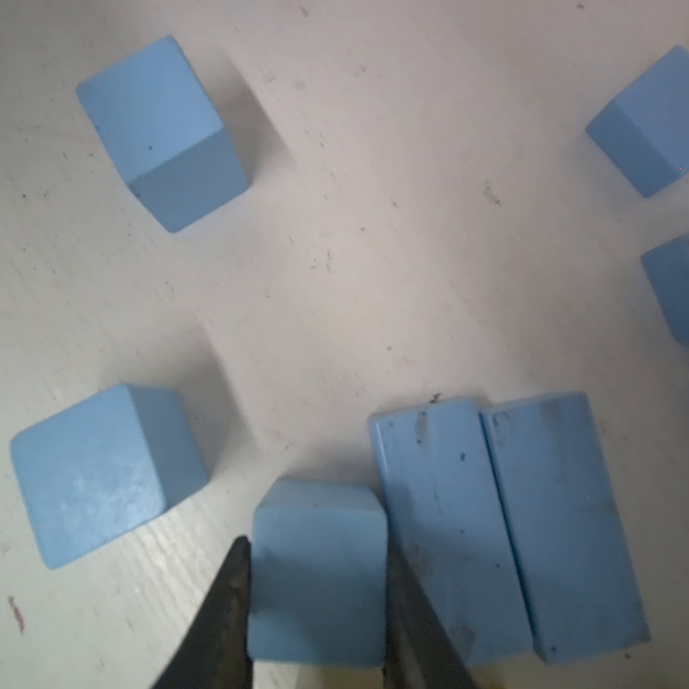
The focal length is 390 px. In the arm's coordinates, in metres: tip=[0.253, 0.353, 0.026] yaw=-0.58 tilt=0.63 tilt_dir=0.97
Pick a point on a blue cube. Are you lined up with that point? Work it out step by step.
Blue cube: at (318, 597)
Going straight down, the gripper lands at: (324, 562)
Offset right in the picture: about -0.001 m
Offset up in the picture: about -0.003 m
Picture right, in the arm's axes = (cos(yaw), sin(yaw)) = (cos(-0.58), sin(-0.58)) = (0.836, -0.548)
Picture up, in the arm's axes = (-sin(yaw), cos(yaw)) = (0.548, 0.836)
Move = offset right * picture right + offset up * picture up = -0.001 * (0.836, -0.548) + (-0.003) * (0.548, 0.836) = (-0.002, -0.002) m
Goal = tip + move = (0.253, 0.353) + (-0.002, -0.002) = (0.251, 0.351) m
Distance to move = sqrt((-0.002)^2 + (-0.002)^2) = 0.003 m
Lined up (within 0.02 m)? 0.003 < 0.02, so yes
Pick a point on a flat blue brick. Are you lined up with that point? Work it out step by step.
Flat blue brick: at (440, 525)
Going straight down, the gripper lands at: (324, 562)
Offset right in the picture: about 0.032 m
Offset up in the picture: about 0.006 m
Picture right, in the arm's axes = (cos(yaw), sin(yaw)) = (cos(-0.58), sin(-0.58)) = (0.836, -0.548)
Picture up, in the arm's axes = (-sin(yaw), cos(yaw)) = (0.548, 0.836)
Move = offset right * picture right + offset up * picture up = 0.032 * (0.836, -0.548) + 0.006 * (0.548, 0.836) = (0.030, -0.013) m
Goal = tip + move = (0.253, 0.353) + (0.030, -0.013) = (0.283, 0.340) m
Distance to move = sqrt(0.030^2 + (-0.013)^2) = 0.033 m
Lined up (within 0.02 m)? 0.033 >= 0.02, so no
